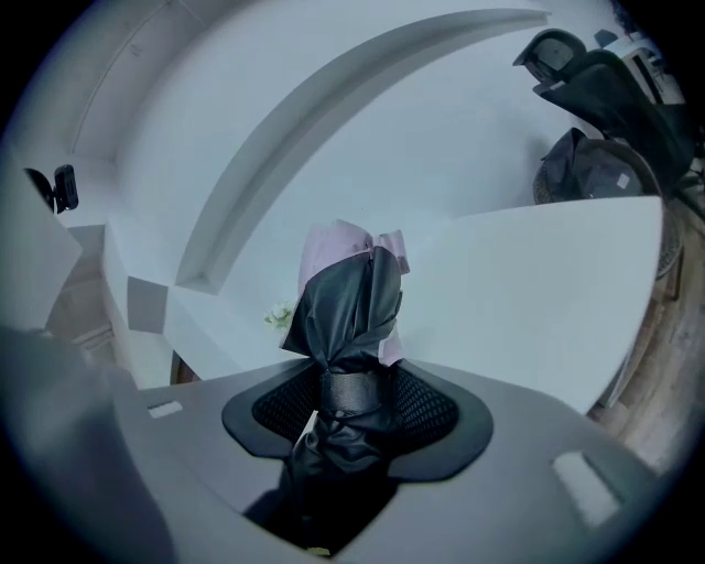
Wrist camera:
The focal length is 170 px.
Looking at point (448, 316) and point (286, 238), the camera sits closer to point (448, 316).
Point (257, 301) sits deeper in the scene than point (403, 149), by 0.169 m.
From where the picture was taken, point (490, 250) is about 0.292 m away.
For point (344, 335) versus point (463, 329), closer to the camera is point (344, 335).
